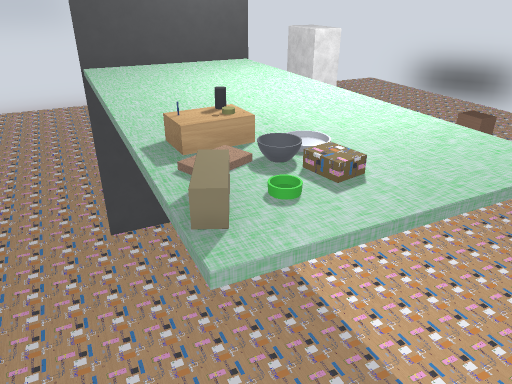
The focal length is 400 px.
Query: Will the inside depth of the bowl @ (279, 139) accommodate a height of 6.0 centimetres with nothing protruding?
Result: No.
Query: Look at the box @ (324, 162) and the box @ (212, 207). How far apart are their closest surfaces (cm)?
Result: 16.8
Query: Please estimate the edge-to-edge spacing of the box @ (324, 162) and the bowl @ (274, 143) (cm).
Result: 2.0
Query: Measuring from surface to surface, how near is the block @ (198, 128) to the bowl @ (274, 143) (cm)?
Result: 7.2
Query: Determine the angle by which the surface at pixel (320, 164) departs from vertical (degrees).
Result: 0
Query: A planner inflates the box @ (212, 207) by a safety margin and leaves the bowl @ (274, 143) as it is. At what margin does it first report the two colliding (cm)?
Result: 11.8
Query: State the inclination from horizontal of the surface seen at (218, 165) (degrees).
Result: 0
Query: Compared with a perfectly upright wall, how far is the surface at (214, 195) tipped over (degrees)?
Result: 0
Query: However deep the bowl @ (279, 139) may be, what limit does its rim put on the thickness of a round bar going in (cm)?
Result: 9.1
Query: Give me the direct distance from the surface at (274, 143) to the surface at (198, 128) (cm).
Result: 17.3
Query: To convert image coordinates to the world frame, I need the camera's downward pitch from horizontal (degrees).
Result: 26
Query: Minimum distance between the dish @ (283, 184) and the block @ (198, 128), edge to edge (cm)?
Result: 23.5
